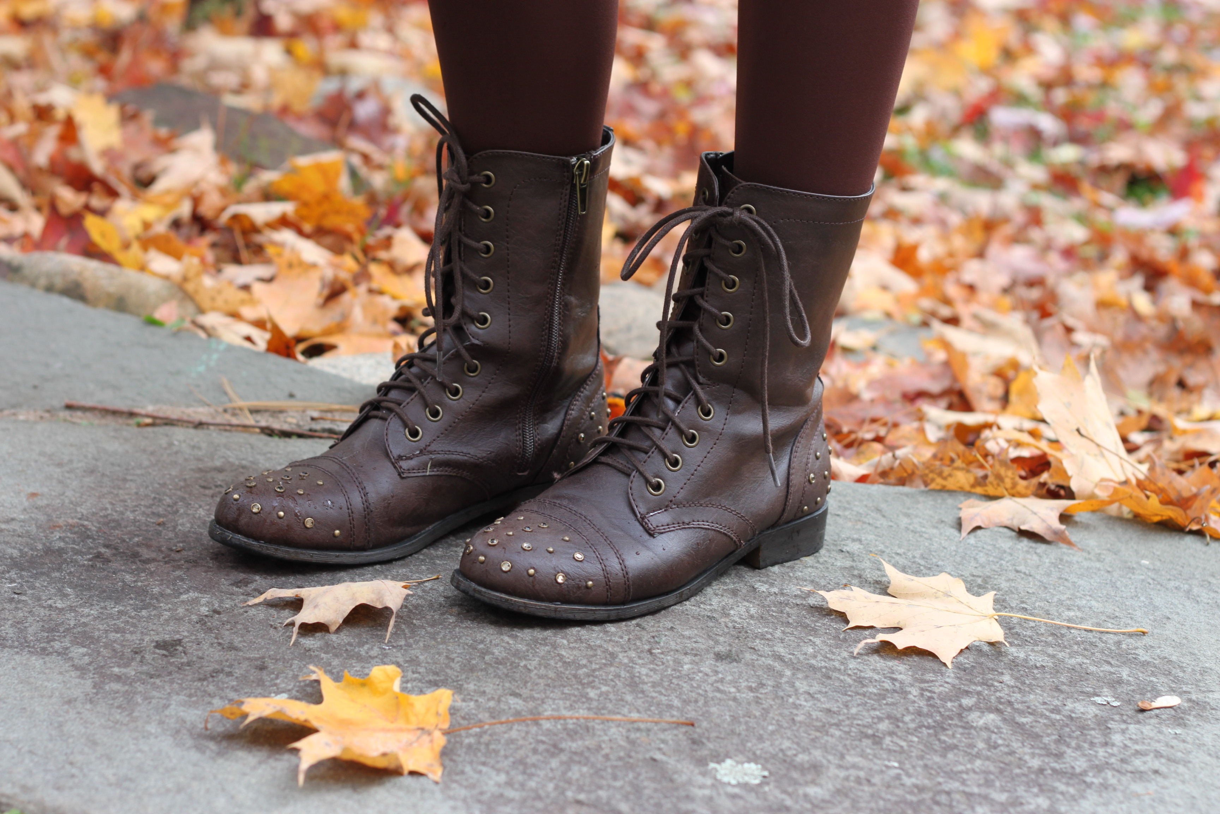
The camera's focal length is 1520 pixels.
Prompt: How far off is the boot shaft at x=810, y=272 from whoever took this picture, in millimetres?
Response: 939 millimetres.

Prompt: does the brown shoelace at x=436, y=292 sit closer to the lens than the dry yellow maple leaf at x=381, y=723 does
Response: No.

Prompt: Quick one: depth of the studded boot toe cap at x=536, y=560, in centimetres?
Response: 88 centimetres.

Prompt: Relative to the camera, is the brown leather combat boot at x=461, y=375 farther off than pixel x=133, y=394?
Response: No.

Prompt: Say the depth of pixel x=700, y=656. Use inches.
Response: 34 inches.

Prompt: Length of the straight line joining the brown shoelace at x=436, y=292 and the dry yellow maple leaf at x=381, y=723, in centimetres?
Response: 33 centimetres.

